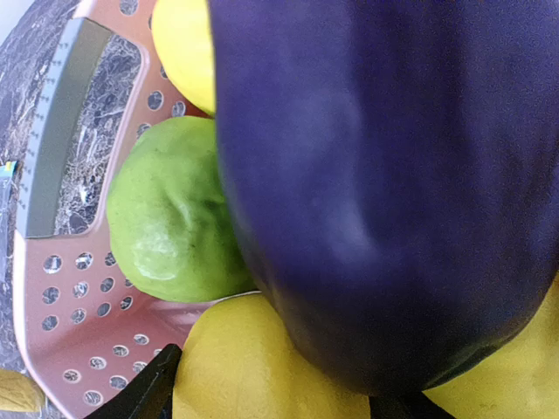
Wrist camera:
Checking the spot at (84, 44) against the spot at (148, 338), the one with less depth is the spot at (84, 44).
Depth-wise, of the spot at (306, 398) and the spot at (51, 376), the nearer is the spot at (306, 398).
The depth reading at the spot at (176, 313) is 15.6 centimeters.
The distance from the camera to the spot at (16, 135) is 23.4 centimeters.
